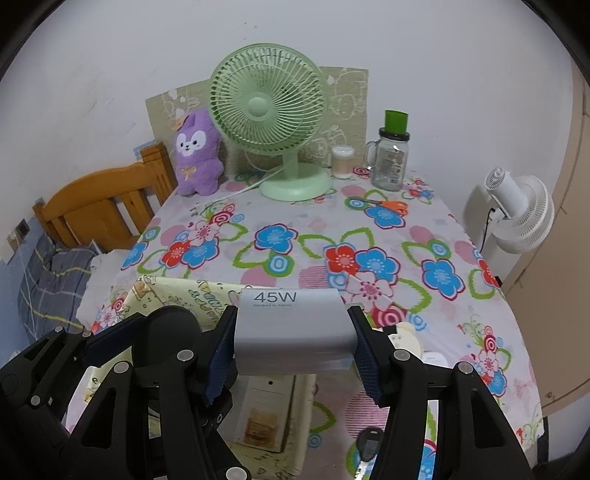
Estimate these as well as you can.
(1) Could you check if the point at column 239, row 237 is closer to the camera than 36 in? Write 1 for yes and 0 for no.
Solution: 1
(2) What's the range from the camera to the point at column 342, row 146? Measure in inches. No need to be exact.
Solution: That's 20 in.
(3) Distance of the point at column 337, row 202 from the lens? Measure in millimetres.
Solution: 458 mm.
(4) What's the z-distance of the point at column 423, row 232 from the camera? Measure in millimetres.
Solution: 377 mm.
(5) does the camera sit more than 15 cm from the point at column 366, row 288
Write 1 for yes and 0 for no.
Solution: 1
